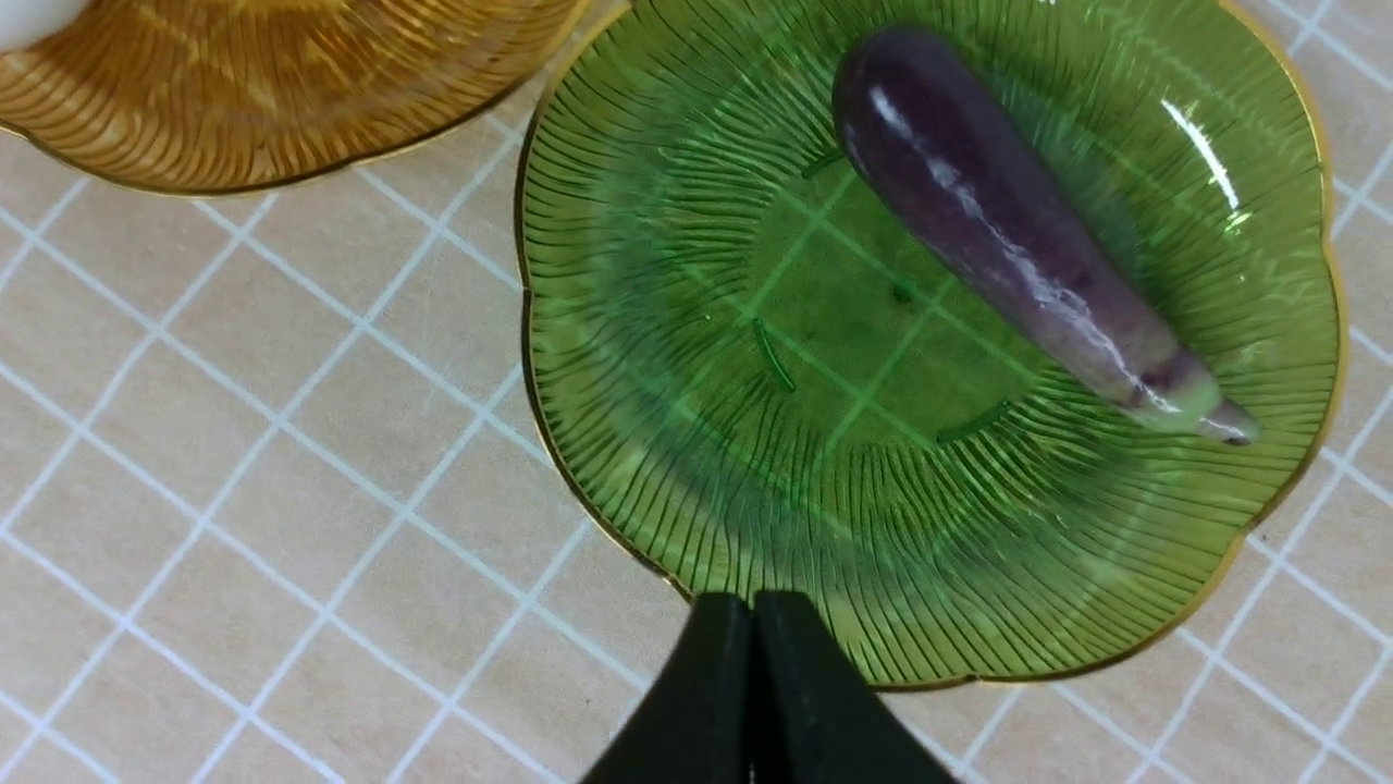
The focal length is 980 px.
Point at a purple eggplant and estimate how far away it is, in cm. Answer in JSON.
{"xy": [1012, 240], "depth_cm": 29.2}
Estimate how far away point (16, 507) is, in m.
0.307
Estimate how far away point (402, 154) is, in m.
0.322
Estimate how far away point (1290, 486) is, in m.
0.294
